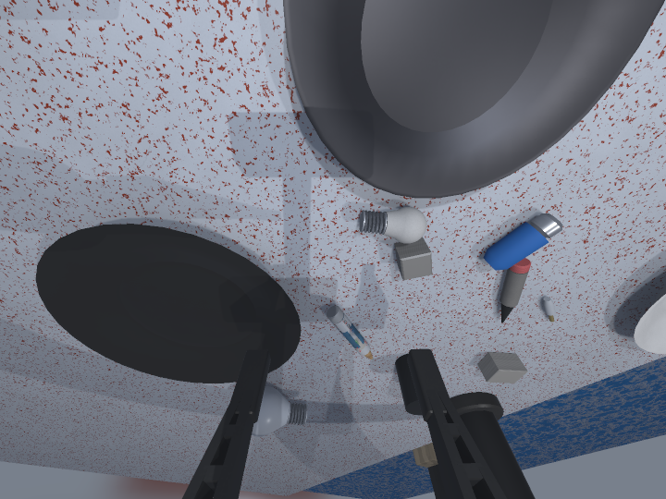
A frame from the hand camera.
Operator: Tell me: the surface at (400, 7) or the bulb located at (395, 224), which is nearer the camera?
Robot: the surface at (400, 7)
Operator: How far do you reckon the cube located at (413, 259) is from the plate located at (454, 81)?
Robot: 114 millimeters
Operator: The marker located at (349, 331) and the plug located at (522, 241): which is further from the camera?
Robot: the marker
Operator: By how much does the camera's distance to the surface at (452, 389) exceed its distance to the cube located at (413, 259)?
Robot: 180 millimeters
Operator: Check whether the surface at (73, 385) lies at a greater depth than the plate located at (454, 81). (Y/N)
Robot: Y
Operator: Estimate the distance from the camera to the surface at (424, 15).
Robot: 120 millimeters
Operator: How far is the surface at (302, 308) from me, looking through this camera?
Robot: 253 millimeters
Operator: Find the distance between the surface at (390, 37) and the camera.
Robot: 125 millimeters
